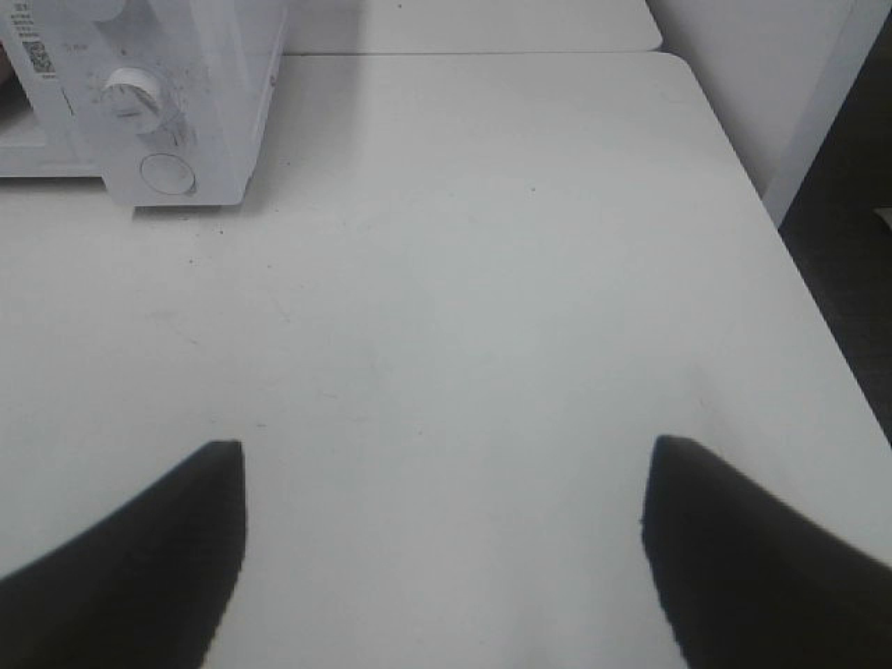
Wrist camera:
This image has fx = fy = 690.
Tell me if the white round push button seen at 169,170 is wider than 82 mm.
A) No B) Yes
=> A) No
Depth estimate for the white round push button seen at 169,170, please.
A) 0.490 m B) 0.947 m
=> A) 0.490 m
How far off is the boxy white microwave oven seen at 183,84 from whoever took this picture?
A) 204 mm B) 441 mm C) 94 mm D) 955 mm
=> B) 441 mm
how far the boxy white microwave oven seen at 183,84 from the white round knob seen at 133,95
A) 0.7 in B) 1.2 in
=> B) 1.2 in
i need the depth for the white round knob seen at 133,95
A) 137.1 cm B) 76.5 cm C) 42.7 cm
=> C) 42.7 cm
